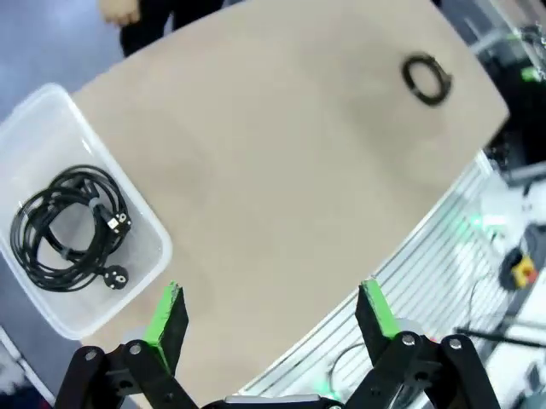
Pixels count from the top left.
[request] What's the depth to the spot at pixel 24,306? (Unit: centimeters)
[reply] 110.1 centimeters.
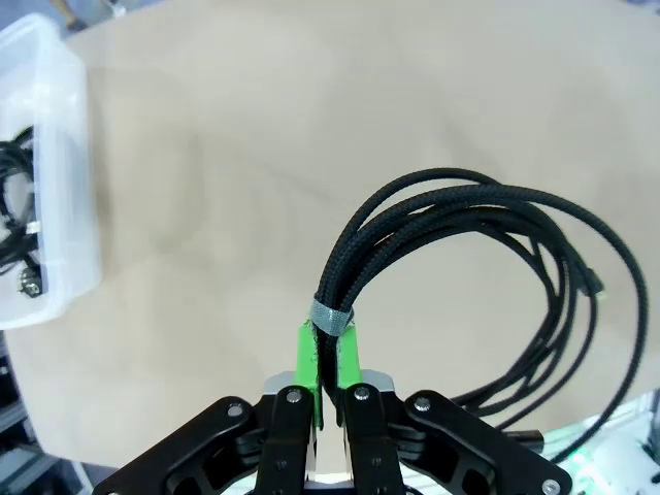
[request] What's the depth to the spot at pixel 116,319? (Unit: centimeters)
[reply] 38.8 centimeters.
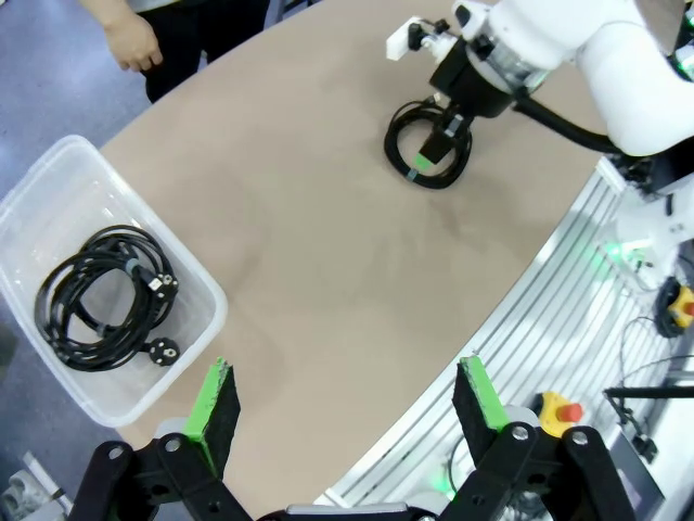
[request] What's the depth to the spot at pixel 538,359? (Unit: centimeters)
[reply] 71.6 centimeters.
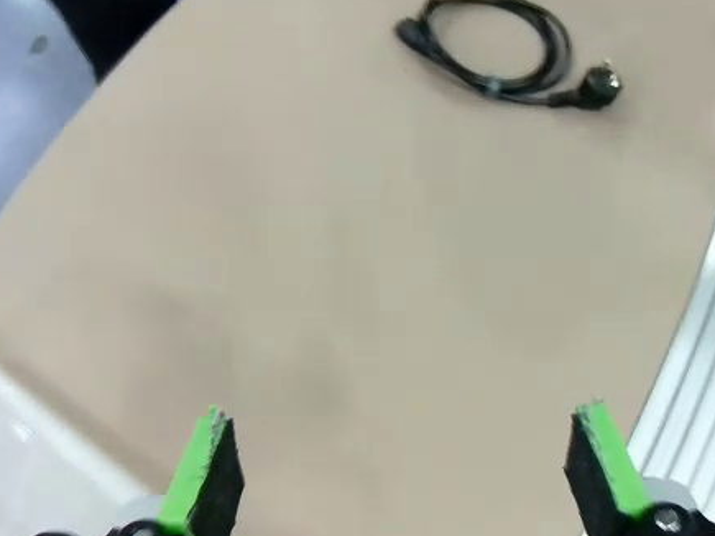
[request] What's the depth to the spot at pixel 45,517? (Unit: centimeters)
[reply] 42.3 centimeters.
